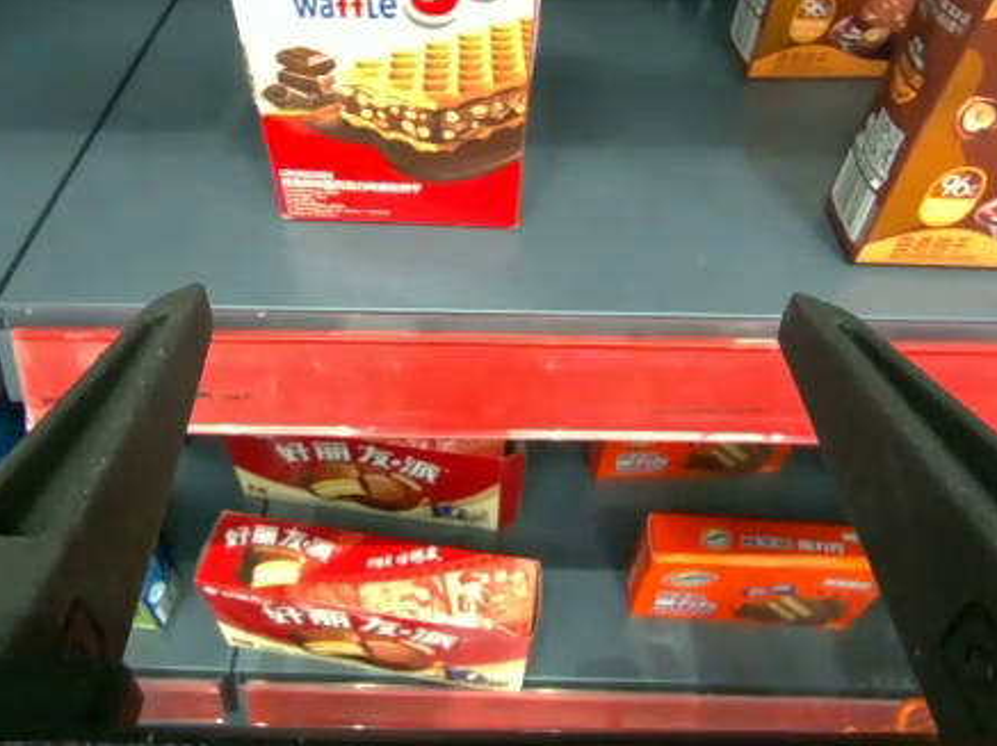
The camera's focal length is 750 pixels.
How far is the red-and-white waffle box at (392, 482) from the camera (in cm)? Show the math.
Real span ≈ 26.5 cm
Endpoints: (239, 479), (520, 485)
Span in pixels = √((520 - 239)² + (485 - 479)²) = 281 px
Depth = focal length · real span / span in pixels = 750 · 26.5 / 281 = 70.7 cm
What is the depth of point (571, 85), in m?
0.404
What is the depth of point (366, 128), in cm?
29.9
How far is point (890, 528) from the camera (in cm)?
9.1
